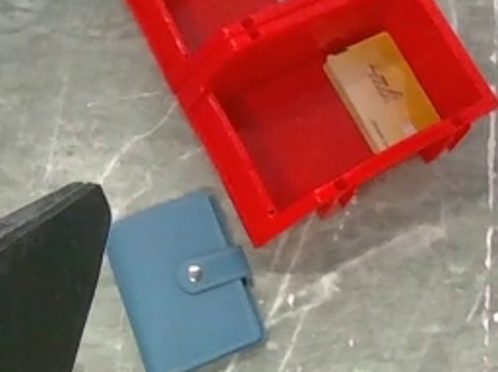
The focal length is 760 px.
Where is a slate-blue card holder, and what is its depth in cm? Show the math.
Pixel: (181, 276)
Edges: (160, 206), (211, 360)
Size in pixels = √((211 - 160)² + (360 - 206)²) = 162 px
Actual size ≈ 10.4 cm
Distance from the camera = focal length · actual size / size in pixels = 760 · 10.4 / 162 = 48.8 cm
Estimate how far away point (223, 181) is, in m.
0.50
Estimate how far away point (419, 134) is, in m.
0.48
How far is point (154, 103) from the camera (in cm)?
54.6
